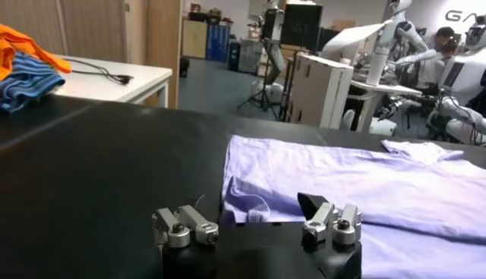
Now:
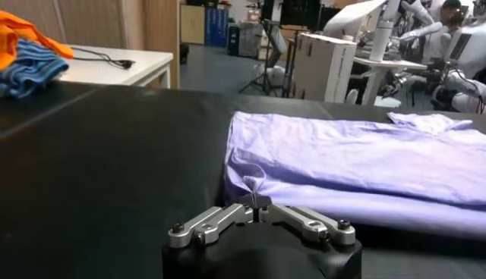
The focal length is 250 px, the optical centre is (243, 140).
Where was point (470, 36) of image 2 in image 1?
[462, 65]
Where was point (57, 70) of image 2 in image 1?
[52, 85]
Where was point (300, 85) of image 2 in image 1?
[297, 106]
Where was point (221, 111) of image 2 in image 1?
[217, 134]
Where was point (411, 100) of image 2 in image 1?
[407, 122]
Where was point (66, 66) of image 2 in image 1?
[62, 81]
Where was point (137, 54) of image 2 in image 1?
[136, 70]
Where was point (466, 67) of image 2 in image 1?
[459, 95]
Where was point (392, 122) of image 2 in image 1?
[387, 151]
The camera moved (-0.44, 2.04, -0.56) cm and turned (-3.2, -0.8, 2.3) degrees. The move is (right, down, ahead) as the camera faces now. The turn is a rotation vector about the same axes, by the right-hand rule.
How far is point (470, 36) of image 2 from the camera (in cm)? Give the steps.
In image 1: (462, 65)
Lens distortion: small
Corrected for the turn = (462, 65) rotated by (3.2, 0.8, -2.3) degrees = (469, 39)
Shift in y = 39 - 36 = 3 px, too small to triangulate
Depth by eye ≈ 159.7 cm
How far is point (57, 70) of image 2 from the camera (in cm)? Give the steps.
In image 1: (52, 85)
Lens distortion: small
Corrected for the turn = (52, 85) rotated by (3.2, 0.8, -2.3) degrees = (53, 79)
Shift in y = 79 - 70 = 9 px, too small to triangulate
Depth by eye ≈ 54.6 cm
